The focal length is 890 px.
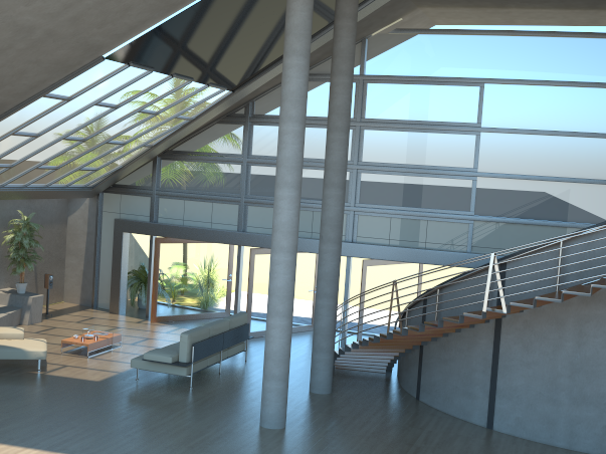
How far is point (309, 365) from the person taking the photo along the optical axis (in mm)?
17123

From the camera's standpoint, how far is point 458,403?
14.1 metres

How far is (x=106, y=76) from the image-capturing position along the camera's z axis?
46.5 ft

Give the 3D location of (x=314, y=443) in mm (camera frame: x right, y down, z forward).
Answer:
(149, 2975, 12252)

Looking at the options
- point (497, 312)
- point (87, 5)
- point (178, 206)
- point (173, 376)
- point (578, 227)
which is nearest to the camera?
point (87, 5)

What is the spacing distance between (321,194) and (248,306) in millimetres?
2879

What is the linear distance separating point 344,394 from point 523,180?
5.96 m

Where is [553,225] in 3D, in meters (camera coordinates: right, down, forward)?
(4.91, -0.03, 17.77)

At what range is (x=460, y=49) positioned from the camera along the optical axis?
18.1m

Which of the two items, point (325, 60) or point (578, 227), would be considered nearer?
point (578, 227)

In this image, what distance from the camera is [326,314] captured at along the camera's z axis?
14.9 meters

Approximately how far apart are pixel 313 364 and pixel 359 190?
16.2 feet

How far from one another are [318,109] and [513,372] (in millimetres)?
7816

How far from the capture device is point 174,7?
12751 mm

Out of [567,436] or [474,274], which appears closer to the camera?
[567,436]

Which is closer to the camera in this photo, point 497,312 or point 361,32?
point 497,312

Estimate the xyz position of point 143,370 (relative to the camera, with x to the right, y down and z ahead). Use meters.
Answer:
(-2.85, 2.55, 15.75)

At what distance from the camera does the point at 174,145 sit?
66.9ft

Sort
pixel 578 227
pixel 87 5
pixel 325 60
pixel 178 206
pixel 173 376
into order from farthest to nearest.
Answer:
pixel 178 206
pixel 325 60
pixel 578 227
pixel 173 376
pixel 87 5

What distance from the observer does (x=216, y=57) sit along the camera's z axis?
51.2 feet

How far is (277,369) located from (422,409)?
9.95 ft

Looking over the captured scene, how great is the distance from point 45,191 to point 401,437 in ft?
33.4

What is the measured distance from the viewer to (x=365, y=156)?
61.3 feet
